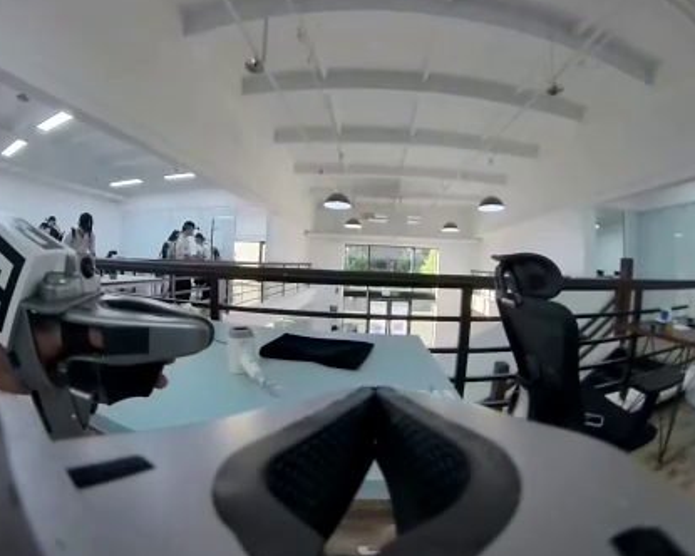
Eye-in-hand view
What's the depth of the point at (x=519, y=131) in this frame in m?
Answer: 3.55 m
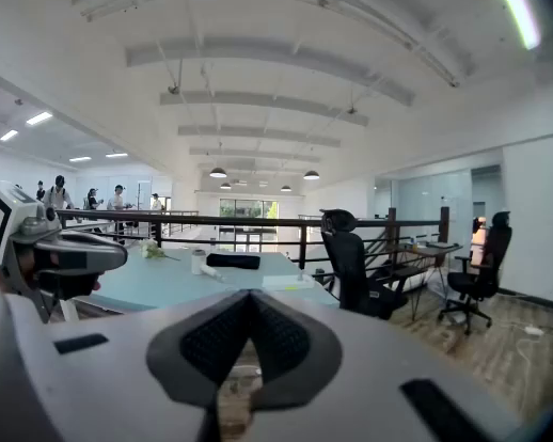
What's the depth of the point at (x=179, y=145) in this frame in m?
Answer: 4.41 m
